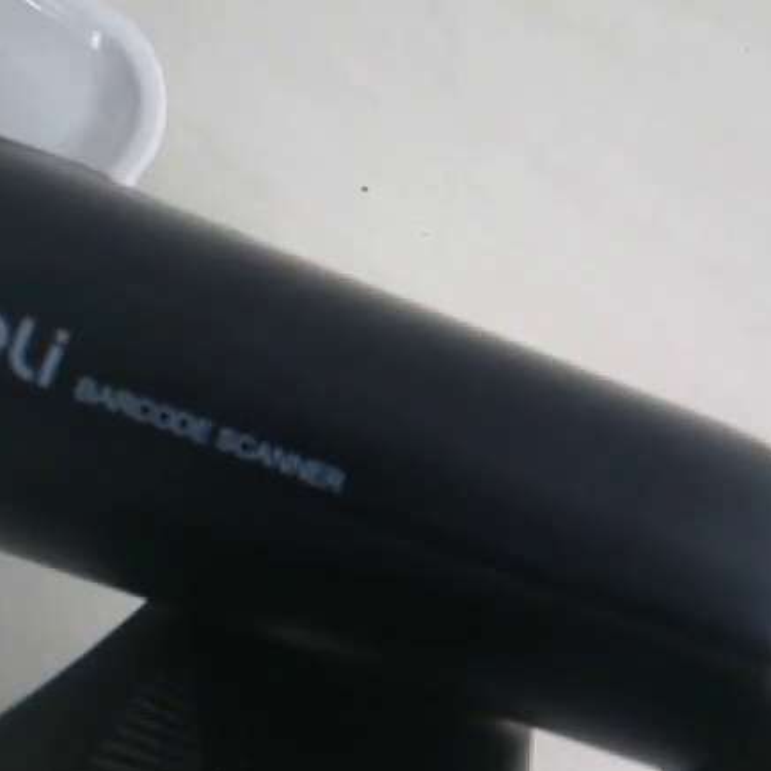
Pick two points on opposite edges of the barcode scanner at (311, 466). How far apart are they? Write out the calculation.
True size ≈ 3.6 cm
Edges: (250, 634), (377, 289)
Size in pixels = sqrt((377 - 250)^2 + (634 - 289)^2) = 368 px
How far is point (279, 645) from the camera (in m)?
0.092
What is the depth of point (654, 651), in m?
0.083
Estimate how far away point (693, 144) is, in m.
0.268
